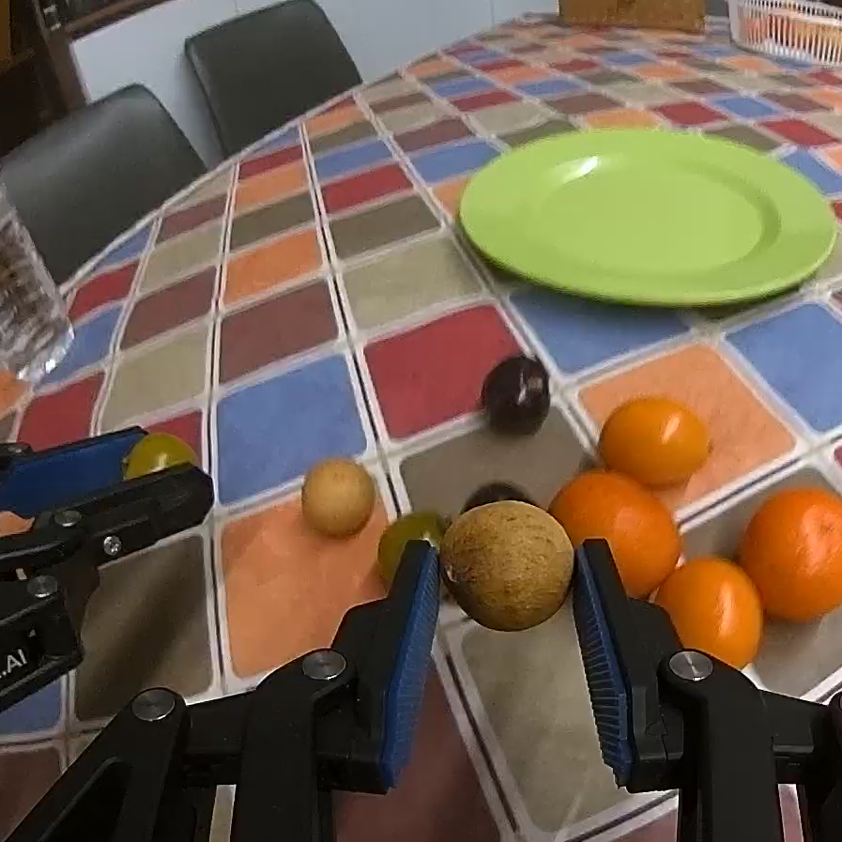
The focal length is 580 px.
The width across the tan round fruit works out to 2.9 cm.
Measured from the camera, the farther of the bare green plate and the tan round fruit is the bare green plate.
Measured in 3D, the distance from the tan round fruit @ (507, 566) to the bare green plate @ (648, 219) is 27.0 cm.
